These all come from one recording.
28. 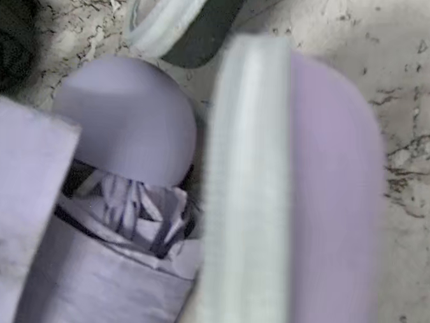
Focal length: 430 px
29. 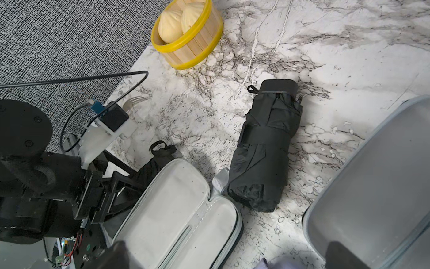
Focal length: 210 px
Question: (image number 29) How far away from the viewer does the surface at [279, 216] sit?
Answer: Approximately 25.8 cm.

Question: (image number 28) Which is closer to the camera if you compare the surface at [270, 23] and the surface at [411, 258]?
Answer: The surface at [411, 258] is the nearer one.

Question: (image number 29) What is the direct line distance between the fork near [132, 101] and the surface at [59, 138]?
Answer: It comes to 30.3 cm.

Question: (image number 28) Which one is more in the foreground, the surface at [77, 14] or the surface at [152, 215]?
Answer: The surface at [152, 215].

